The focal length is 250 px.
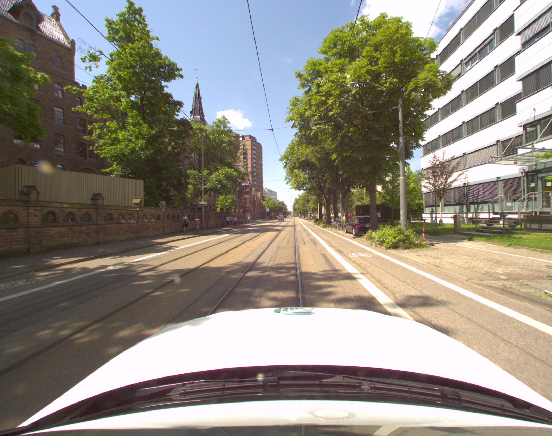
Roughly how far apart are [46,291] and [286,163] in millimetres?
28419

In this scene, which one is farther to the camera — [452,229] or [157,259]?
[452,229]

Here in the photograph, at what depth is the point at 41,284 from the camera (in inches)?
261

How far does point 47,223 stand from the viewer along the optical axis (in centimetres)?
1220

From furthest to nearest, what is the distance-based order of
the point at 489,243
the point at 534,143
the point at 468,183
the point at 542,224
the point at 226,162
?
the point at 226,162
the point at 468,183
the point at 542,224
the point at 534,143
the point at 489,243

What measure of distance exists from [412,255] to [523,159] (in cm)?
1415

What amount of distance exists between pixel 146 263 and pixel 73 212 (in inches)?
287

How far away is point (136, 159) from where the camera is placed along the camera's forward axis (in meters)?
22.0

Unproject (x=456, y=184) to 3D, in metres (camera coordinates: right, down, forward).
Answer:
(18.91, -3.50, 24.95)

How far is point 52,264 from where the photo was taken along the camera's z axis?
9.25m

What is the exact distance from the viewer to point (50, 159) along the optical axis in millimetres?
32228

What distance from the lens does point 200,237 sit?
67.6 feet

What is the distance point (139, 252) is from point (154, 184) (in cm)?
1298

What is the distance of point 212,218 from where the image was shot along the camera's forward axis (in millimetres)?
34304

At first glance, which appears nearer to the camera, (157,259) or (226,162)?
(157,259)

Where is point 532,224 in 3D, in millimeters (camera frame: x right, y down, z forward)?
(16615, 398, 15211)

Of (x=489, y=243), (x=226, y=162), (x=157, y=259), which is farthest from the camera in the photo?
(x=226, y=162)

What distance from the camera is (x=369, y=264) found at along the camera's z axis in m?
7.40

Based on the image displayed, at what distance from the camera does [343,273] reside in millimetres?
6424

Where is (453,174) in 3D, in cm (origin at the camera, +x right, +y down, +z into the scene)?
(1890, -452, 2529)

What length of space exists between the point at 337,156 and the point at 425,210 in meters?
21.7

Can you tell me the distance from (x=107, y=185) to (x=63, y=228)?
7.37 m

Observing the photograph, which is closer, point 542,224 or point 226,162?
point 542,224
